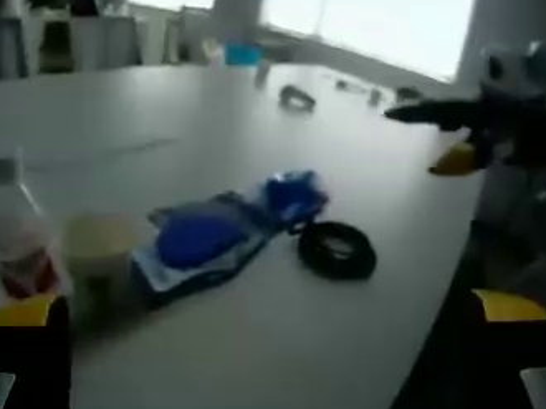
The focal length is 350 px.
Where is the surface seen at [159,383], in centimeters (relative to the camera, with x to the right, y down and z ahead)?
(-9.3, 15.7, 26.4)

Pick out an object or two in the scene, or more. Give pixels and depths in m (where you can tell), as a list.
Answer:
- small blue packet (292, 194): 0.539 m
- red label (32, 274): 0.216 m
- paper cup (101, 245): 0.277 m
- coiled black cable (336, 249)

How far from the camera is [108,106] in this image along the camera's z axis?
2.529 ft

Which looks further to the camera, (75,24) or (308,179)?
(75,24)

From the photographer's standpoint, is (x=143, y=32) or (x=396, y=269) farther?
(x=143, y=32)

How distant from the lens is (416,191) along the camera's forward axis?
0.721 m

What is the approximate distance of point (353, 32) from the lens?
2.388m

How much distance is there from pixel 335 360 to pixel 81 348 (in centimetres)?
23.9

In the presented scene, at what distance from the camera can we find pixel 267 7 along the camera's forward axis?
2702 millimetres

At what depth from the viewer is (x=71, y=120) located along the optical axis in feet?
2.159

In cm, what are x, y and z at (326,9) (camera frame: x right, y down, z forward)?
(44.3, -151.4, 243.3)

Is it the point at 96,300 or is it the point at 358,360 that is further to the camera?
the point at 358,360

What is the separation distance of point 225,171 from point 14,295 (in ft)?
1.466

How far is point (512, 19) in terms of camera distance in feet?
5.554

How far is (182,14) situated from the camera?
181.3cm

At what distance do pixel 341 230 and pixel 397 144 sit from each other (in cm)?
59.4

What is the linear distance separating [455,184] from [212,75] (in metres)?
0.958

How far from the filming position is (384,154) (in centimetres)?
88.9
